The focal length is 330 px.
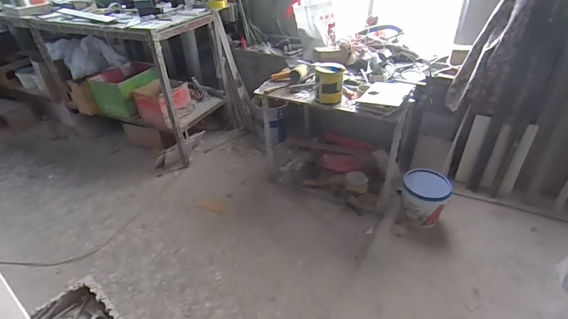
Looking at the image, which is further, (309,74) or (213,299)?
(309,74)

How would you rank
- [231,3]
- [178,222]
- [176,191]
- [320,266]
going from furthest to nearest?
[231,3], [176,191], [178,222], [320,266]

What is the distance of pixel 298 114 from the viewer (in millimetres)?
2700

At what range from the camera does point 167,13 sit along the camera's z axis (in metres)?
2.23

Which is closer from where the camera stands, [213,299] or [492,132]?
[213,299]

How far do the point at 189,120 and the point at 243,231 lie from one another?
967mm

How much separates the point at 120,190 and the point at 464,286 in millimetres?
2204

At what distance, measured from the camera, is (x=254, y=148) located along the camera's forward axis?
9.026 feet

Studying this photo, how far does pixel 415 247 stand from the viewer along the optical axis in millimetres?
1850

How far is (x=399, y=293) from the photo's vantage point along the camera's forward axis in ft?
5.53

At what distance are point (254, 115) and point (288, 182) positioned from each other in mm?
829

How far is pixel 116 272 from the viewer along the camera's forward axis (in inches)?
69.43

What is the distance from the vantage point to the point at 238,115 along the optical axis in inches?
112.89

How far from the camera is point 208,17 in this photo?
7.471 feet

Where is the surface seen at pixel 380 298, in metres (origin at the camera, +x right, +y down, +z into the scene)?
(0.485, 0.698, 1.633)

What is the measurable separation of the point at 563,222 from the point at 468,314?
0.90 meters

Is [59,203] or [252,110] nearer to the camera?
[59,203]

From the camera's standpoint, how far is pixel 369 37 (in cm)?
218.9

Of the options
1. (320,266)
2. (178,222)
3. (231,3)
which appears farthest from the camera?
(231,3)

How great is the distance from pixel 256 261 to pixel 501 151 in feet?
5.74

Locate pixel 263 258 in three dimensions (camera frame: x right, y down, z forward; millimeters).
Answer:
(-116, 568, 1861)

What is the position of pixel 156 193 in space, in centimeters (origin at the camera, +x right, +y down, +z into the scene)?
(-89.2, 23.8, 227.5)

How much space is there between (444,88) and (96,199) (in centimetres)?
248.9
